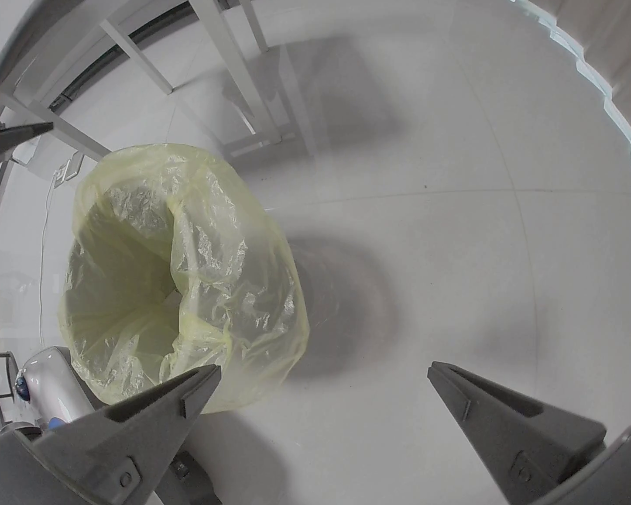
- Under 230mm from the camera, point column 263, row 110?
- Nope
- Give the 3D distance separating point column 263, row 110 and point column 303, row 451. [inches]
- It comes to 24.0in.
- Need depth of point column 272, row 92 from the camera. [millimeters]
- Around 477mm.
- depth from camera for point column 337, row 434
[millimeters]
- Looks like 322mm.
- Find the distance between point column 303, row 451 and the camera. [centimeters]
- Close to 32.5cm.
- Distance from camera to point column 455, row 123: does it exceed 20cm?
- Yep
